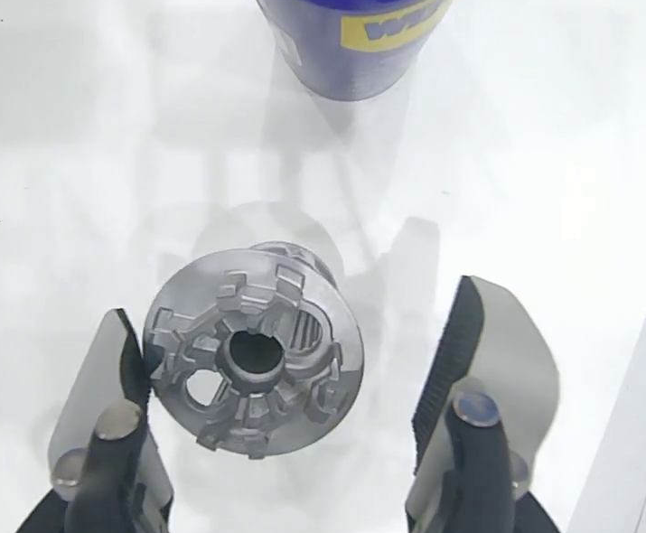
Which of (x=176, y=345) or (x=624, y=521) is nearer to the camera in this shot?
(x=176, y=345)

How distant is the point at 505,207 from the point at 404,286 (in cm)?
4.2

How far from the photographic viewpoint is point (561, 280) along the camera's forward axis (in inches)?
5.72

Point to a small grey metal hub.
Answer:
[253, 371]

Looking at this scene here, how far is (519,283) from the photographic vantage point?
5.79 inches

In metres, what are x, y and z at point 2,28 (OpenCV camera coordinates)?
(-0.109, -0.080, 0.141)

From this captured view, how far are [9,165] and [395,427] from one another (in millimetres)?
171

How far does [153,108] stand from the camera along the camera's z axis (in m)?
0.144

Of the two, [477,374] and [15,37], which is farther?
[15,37]

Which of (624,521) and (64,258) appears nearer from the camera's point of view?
(64,258)

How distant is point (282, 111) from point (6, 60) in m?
0.097

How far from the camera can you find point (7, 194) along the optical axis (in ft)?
0.513

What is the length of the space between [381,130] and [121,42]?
0.089 metres

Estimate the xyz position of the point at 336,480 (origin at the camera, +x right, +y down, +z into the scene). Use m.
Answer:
(0.005, 0.084, 0.170)

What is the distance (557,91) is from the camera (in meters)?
0.132

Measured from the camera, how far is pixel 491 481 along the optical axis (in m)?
0.069

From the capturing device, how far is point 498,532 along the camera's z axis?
0.063 meters

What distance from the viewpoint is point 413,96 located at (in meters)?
0.137
